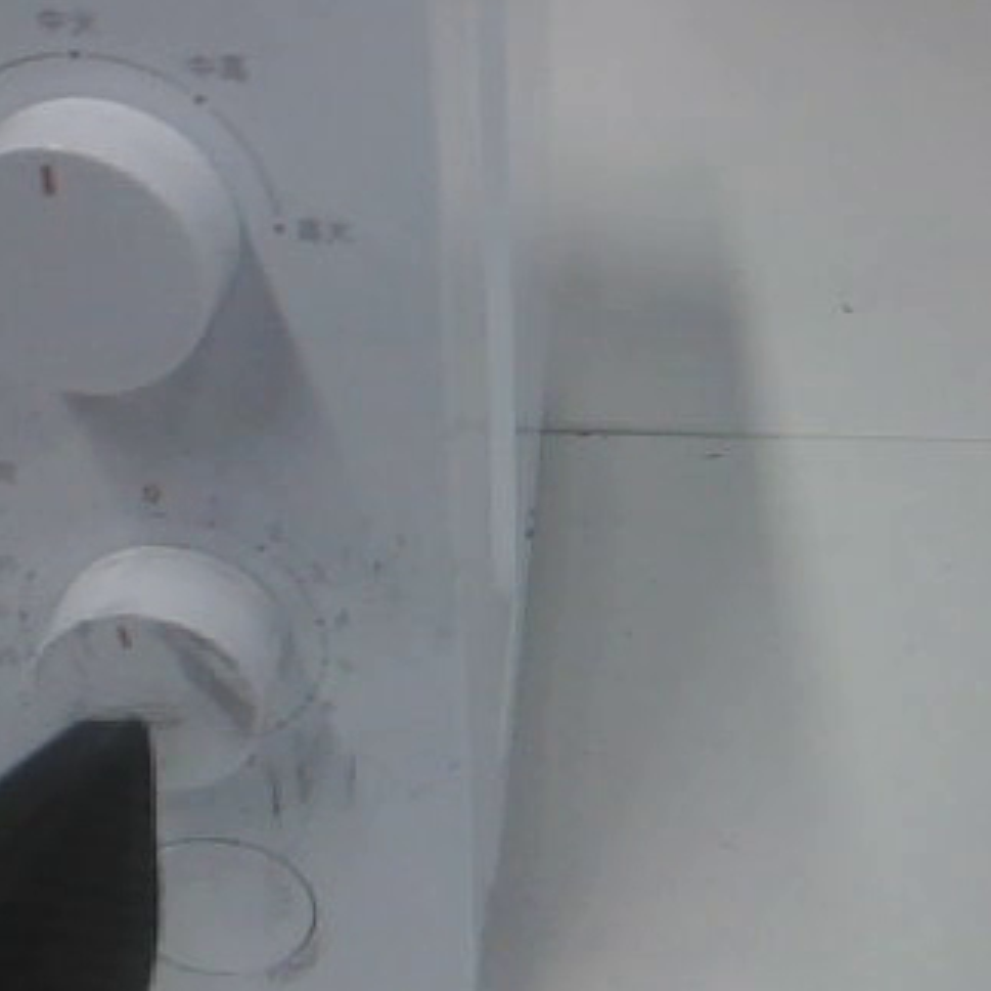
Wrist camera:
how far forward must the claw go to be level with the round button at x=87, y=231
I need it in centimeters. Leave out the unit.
9.5
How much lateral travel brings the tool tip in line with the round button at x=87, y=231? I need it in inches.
left by 2.6
